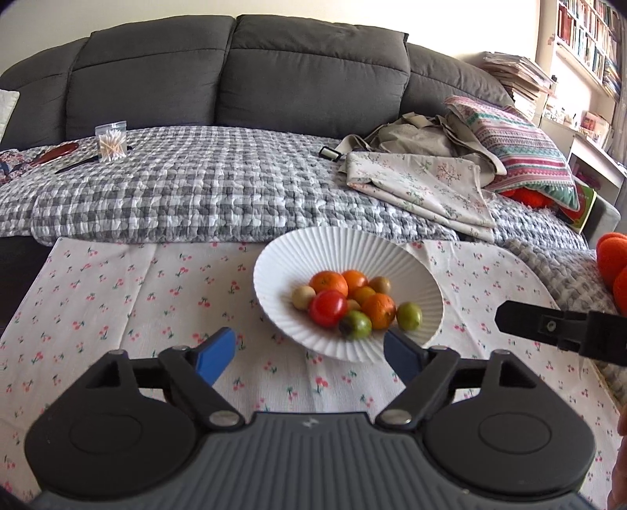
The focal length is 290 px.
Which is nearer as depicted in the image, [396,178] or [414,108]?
[396,178]

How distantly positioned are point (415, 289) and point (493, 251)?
234 millimetres

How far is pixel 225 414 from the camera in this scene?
0.201ft

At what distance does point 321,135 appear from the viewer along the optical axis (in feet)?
2.638

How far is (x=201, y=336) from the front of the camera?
0.278 metres

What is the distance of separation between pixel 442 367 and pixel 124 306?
12.91 inches

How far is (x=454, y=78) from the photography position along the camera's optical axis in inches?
32.08

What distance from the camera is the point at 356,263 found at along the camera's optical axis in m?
0.378

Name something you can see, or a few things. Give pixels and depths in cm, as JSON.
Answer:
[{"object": "table", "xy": [117, 297], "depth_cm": 29.4}, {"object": "striped cushion", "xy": [517, 144], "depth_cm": 56.1}, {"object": "largest orange", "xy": [329, 283], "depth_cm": 30.6}, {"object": "round red tomato-like fruit", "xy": [327, 308], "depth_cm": 27.3}, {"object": "dark grey sofa", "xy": [313, 74], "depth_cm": 74.0}, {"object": "white ribbed ceramic bowl", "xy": [290, 251], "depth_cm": 35.7}]

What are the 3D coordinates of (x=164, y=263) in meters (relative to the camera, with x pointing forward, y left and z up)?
(0.355, 0.193, 0.001)

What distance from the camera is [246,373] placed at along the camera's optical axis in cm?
25.2

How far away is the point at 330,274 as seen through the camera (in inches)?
12.36

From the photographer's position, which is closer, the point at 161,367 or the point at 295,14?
the point at 161,367

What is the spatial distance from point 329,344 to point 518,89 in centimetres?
133.9

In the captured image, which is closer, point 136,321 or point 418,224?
point 136,321

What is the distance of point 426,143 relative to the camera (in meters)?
0.646

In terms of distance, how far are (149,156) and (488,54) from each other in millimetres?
1436

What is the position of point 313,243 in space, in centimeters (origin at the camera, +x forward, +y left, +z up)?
(37.8, -0.5, 2.6)
